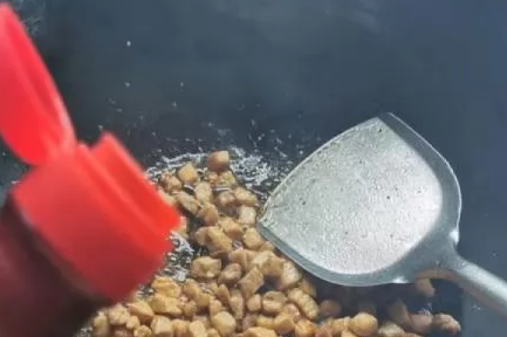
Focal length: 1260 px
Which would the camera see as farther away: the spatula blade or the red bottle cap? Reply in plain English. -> Looking at the spatula blade and the red bottle cap, the one further back is the spatula blade.
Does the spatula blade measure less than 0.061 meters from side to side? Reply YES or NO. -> NO
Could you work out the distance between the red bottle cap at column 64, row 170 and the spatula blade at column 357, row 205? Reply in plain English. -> The red bottle cap at column 64, row 170 and the spatula blade at column 357, row 205 sit about 0.322 meters from each other.
